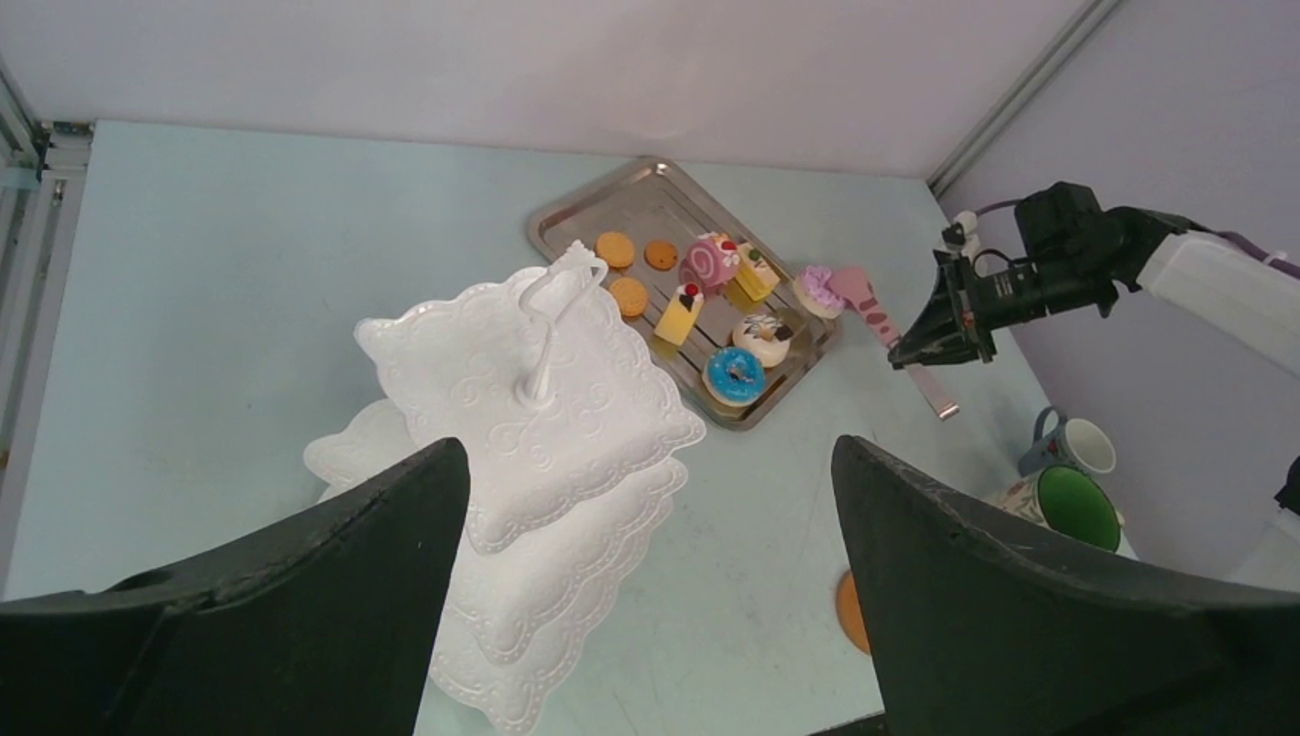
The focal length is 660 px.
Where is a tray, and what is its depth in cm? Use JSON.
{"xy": [647, 203], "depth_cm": 85.2}
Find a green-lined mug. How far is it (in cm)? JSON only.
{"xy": [1058, 499], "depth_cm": 68.0}
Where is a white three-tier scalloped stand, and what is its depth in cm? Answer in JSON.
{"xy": [517, 368], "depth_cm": 37.5}
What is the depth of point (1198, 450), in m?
0.794
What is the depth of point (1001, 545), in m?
0.085
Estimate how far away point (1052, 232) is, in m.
0.635
